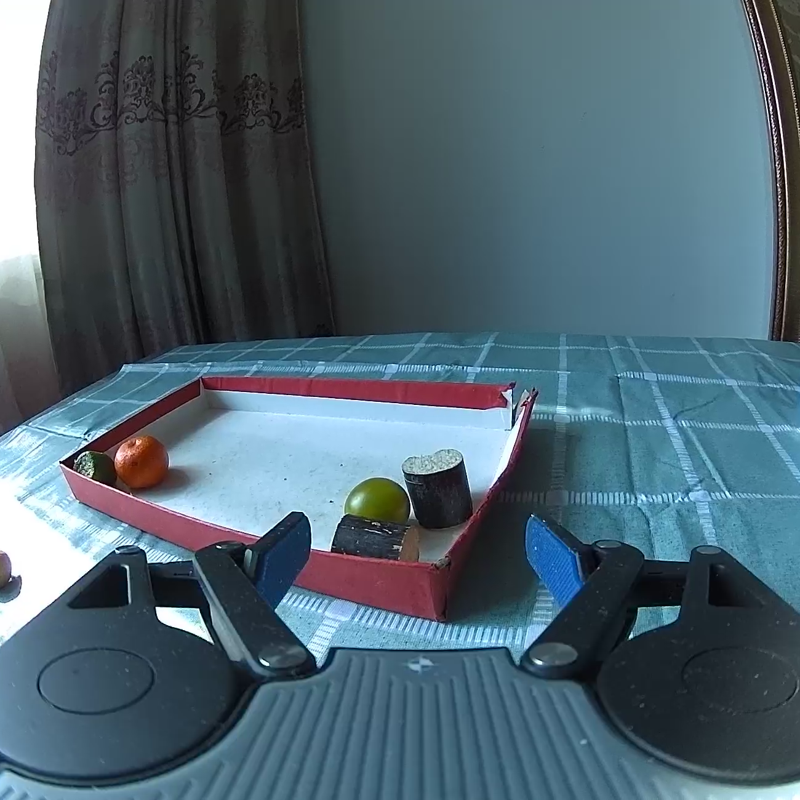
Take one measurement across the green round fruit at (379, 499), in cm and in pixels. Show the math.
Physical size ≈ 3.2 cm
Edge pixels: (346, 496), (409, 502)
Apparent size = √((409 − 346)² + (502 − 496)²) = 63 px
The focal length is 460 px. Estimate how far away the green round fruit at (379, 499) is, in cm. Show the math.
Depth = focal length × physical size ÷ apparent size = 460 × 3.2 ÷ 63 = 23.4 cm
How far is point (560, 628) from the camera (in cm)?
6.2
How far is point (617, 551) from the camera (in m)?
0.087
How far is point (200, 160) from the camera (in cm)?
89.5
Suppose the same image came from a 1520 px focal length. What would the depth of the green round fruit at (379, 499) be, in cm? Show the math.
Depth = focal length × physical size ÷ apparent size = 1520 × 3.2 ÷ 63 = 77.2 cm
